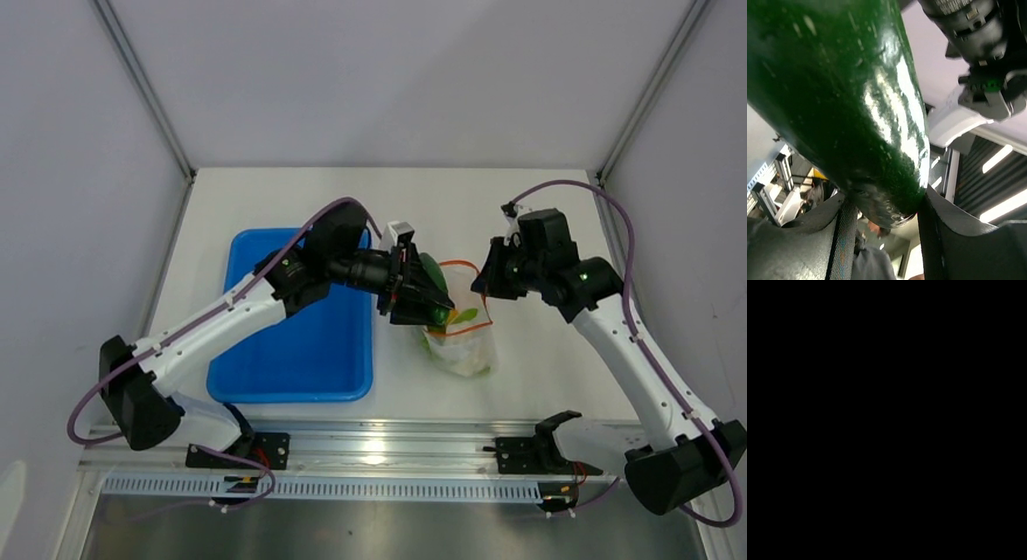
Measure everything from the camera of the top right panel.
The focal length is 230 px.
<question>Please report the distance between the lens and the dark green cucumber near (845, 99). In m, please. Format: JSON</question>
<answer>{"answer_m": 0.057}</answer>
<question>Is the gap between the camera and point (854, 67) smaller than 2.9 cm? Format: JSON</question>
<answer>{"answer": false}</answer>
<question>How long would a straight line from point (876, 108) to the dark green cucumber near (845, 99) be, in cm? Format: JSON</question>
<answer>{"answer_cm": 1.0}</answer>
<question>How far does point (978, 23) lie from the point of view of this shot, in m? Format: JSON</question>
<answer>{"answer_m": 0.157}</answer>
